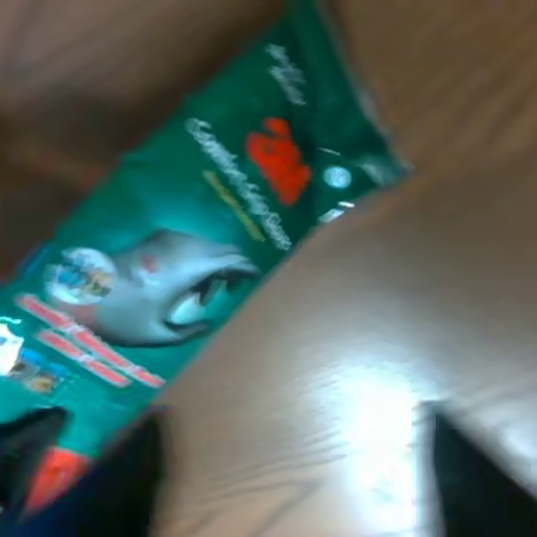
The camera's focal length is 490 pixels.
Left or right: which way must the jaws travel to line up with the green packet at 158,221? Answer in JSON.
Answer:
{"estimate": "left"}
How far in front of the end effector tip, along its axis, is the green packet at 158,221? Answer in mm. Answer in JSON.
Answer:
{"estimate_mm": 169}
